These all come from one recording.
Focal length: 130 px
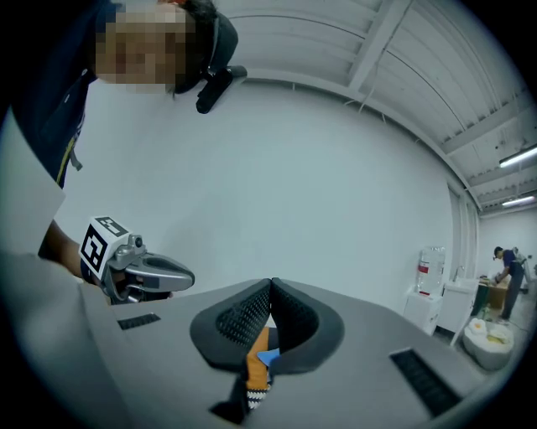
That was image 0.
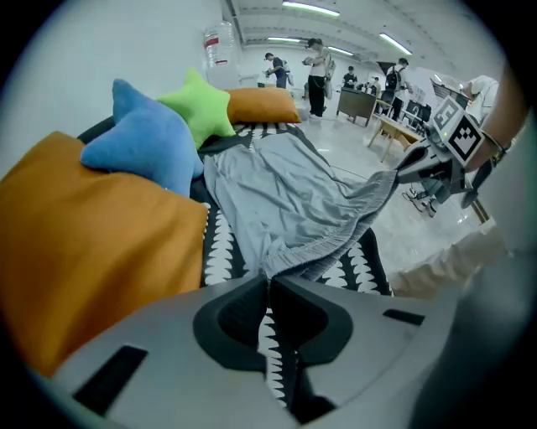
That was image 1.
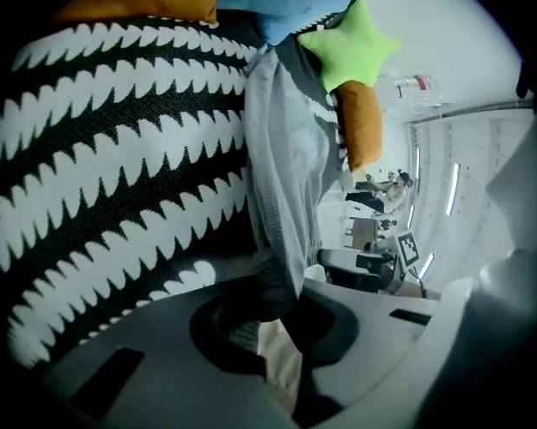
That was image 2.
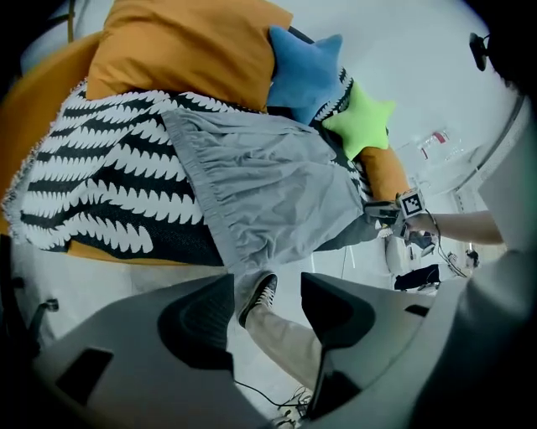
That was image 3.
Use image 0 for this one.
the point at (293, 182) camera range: 33.2 inches
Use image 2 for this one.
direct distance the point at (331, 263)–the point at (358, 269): 1.6 inches
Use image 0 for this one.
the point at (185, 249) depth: 28.5 inches
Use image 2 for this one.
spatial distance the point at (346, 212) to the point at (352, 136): 124.5 inches
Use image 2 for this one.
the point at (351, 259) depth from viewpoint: 6.6 inches
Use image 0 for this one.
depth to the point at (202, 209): 30.5 inches
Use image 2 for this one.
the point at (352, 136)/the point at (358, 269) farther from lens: the point at (352, 136)
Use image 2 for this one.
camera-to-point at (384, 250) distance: 6.7 inches
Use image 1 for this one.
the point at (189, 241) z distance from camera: 7.3 inches
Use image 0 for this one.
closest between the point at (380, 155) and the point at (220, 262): the point at (220, 262)
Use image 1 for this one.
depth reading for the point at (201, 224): 9.3 inches
